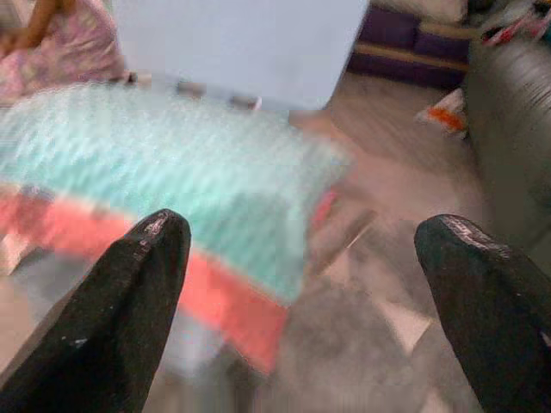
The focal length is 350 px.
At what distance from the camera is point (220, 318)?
0.370 m

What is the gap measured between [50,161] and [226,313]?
0.793ft

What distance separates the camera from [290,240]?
13.01 inches

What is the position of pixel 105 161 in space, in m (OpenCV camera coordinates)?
(-0.176, -0.041, 0.358)

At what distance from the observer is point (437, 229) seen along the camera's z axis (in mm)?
92

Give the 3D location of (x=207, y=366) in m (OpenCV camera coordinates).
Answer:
(-0.077, 0.178, 0.378)

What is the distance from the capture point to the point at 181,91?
54.6 cm

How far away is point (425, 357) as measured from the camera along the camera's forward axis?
0.740 meters

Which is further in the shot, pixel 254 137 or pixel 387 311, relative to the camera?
pixel 387 311

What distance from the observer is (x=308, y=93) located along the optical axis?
0.482 m

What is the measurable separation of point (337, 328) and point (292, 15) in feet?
2.026

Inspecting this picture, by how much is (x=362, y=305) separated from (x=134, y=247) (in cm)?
81.8

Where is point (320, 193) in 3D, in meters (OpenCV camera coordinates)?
(0.046, -0.009, 0.382)

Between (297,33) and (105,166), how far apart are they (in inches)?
11.32

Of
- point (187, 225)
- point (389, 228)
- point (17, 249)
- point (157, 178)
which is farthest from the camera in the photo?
point (389, 228)

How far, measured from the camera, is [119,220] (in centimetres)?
36.8

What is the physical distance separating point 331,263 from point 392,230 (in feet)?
0.792

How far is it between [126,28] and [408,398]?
31.50 inches

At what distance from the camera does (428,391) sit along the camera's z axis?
0.682m

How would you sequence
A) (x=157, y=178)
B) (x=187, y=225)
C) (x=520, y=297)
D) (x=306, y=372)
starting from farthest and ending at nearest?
1. (x=306, y=372)
2. (x=157, y=178)
3. (x=187, y=225)
4. (x=520, y=297)

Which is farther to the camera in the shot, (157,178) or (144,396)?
(157,178)

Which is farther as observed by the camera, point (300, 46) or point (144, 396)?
point (300, 46)

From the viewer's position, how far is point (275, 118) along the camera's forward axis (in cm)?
49.3
